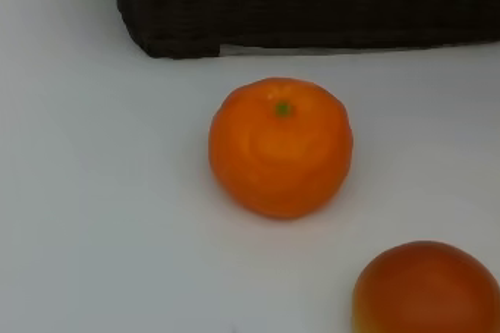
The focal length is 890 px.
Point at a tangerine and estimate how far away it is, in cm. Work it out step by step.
Pixel: (282, 145)
Endpoints: (208, 148), (352, 148)
Apparent span = 352 - 208 = 144 px
Actual span ~ 6.8 cm
Distance from the camera = focal length * actual span / apparent span = 890 * 6.8 / 144 = 42.0 cm
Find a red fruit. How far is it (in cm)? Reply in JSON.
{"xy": [428, 316], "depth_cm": 35.5}
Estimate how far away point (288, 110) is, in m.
0.422
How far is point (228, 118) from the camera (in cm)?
42.5
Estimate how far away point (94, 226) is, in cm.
43.1
